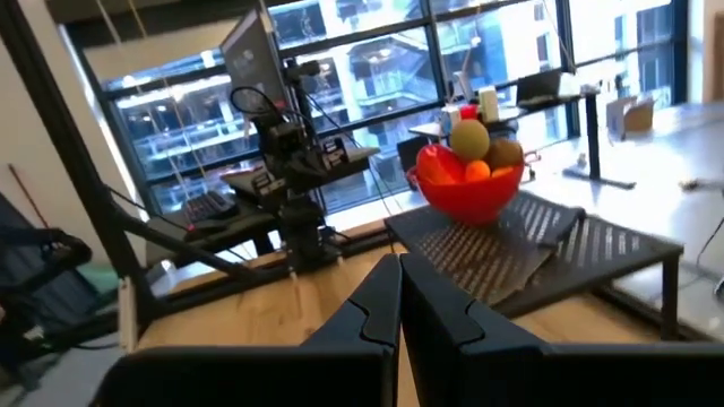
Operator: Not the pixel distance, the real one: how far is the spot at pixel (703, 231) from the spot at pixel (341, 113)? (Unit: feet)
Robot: 9.8 ft.
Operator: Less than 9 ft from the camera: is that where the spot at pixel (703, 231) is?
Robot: Yes.
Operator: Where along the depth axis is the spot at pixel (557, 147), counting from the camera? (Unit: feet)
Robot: 13.4 ft.
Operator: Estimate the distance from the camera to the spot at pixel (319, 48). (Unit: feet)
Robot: 11.8 ft.
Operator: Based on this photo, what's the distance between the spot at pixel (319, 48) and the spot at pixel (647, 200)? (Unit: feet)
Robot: 10.0 ft.
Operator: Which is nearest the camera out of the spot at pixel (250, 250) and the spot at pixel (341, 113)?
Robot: The spot at pixel (250, 250).
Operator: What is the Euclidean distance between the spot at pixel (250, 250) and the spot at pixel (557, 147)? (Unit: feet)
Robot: 13.0 ft.
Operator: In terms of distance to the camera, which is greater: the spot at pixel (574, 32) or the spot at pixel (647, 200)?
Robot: The spot at pixel (574, 32).
